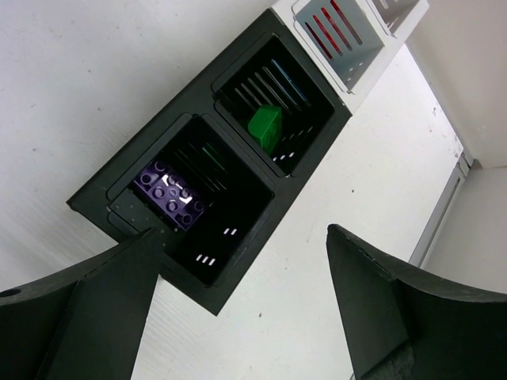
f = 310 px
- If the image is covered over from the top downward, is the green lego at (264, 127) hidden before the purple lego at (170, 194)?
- Yes
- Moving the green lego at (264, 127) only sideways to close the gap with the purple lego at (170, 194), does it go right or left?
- Left
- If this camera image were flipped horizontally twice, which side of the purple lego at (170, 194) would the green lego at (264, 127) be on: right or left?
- Right
